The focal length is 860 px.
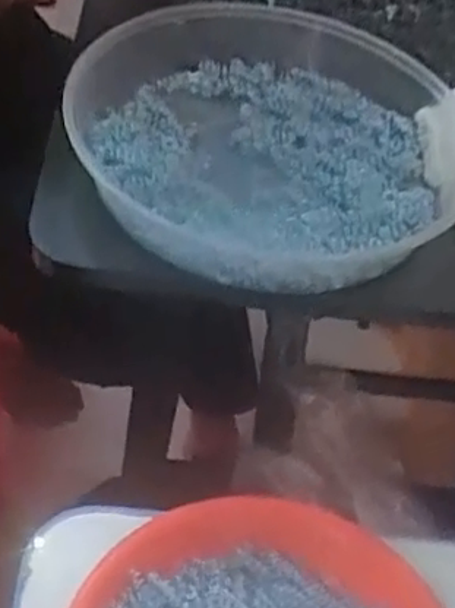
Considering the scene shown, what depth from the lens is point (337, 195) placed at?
504 millimetres

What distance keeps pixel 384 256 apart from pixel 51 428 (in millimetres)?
763

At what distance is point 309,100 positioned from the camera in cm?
57.5

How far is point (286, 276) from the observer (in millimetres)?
445

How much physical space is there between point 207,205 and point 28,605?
235 mm

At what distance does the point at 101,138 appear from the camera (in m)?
0.500

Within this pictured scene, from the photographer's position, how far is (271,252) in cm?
44.2

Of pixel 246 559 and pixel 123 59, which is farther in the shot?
pixel 123 59

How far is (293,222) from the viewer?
18.51 inches

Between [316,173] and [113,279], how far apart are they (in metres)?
0.142

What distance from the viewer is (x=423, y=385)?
641 millimetres

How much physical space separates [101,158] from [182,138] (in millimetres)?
61

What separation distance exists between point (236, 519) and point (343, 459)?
13.2 cm

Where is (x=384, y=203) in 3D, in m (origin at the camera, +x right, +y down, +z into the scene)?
(0.088, -0.056, 0.499)

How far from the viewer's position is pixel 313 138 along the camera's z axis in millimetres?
549

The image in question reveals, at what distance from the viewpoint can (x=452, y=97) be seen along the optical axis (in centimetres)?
55.4

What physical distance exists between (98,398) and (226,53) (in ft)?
2.150

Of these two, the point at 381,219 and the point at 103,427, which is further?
the point at 103,427

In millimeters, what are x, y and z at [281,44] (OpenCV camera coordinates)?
(35, -169, 585)

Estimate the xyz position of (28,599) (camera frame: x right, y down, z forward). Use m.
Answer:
(-0.101, 0.151, 0.423)

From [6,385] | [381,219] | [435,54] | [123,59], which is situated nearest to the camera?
[381,219]

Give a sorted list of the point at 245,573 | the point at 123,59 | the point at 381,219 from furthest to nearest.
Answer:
the point at 123,59 > the point at 381,219 > the point at 245,573

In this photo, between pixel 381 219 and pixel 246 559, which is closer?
pixel 246 559
